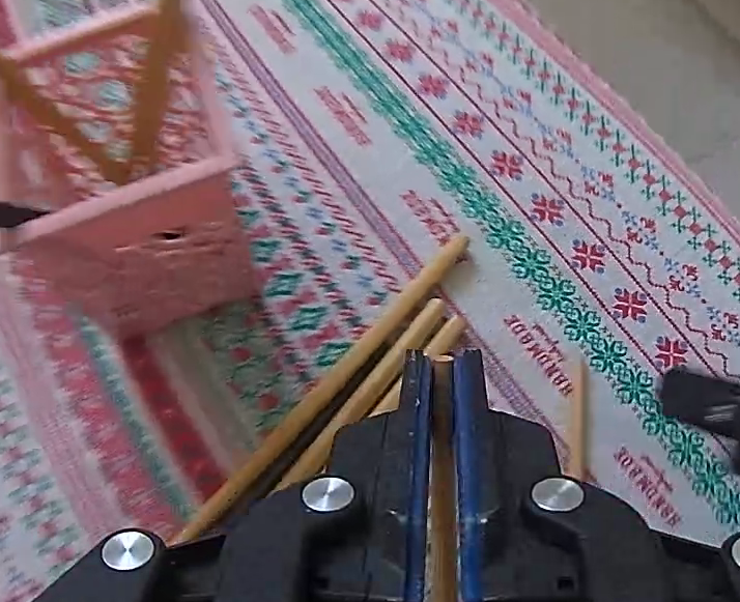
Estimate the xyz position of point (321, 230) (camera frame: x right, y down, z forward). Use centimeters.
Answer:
(-2.1, -3.0, 27.1)

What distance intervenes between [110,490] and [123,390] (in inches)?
1.60

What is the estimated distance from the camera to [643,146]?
297 millimetres

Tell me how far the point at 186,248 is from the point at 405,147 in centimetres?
13.0

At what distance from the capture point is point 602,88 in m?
0.314

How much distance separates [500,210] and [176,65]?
0.153 m

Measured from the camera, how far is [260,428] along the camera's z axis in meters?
0.238

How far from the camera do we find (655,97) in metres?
0.652

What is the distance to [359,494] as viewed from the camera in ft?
0.259

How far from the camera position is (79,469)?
227mm

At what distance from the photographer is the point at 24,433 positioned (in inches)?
9.05

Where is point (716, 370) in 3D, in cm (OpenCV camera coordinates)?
(15.0, 3.5, 25.1)

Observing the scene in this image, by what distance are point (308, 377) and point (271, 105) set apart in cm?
13.5

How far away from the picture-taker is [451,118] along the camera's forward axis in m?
0.297

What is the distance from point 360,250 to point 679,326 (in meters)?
0.144

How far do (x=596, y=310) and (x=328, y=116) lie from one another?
15.3cm

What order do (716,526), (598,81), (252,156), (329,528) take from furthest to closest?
1. (598,81)
2. (252,156)
3. (716,526)
4. (329,528)

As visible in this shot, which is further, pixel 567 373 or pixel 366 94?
pixel 366 94

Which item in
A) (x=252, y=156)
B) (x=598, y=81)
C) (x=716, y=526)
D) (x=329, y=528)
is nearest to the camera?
(x=329, y=528)

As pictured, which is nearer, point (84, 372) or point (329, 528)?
point (329, 528)

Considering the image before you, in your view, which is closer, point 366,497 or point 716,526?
point 366,497

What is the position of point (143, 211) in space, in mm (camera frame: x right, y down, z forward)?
(-63, -23, 169)

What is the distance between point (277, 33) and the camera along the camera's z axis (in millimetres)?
315
